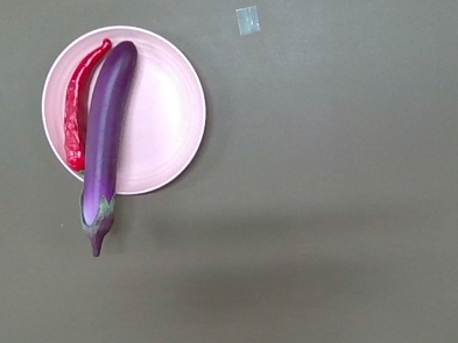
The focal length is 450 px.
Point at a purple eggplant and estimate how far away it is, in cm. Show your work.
Pixel: (112, 90)
Edges: (90, 240), (119, 43)
Span in the image = √((119 − 90)² + (240 − 43)²) = 199 px
Actual span ≈ 22.9 cm
Depth = focal length × actual span / span in the image = 450 × 22.9 / 199 = 51.8 cm
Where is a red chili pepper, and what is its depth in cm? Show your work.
Pixel: (78, 90)
Edges: (68, 163), (93, 50)
Span in the image = √((93 − 68)² + (163 − 50)²) = 116 px
Actual span ≈ 13.9 cm
Depth = focal length × actual span / span in the image = 450 × 13.9 / 116 = 53.9 cm
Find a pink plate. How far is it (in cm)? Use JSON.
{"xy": [166, 111], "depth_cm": 54.9}
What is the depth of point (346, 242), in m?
0.563
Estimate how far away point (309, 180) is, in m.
0.555
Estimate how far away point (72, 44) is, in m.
0.524
